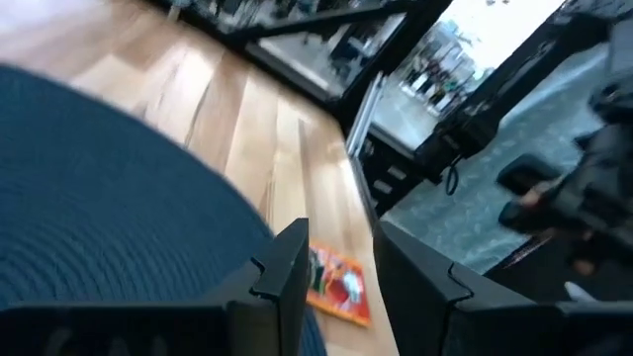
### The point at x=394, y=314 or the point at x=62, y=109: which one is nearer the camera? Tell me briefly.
The point at x=394, y=314 is the nearer one.

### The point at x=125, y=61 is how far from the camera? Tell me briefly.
I'd say 30.5 cm.

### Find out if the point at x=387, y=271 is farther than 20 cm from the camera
no

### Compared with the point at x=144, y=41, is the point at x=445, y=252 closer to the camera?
no

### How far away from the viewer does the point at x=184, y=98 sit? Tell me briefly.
Looks like 32.4 cm.

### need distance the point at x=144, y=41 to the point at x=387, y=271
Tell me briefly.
~38.9 cm

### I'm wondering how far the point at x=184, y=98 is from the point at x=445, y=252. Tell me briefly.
About 221.6 cm apart.

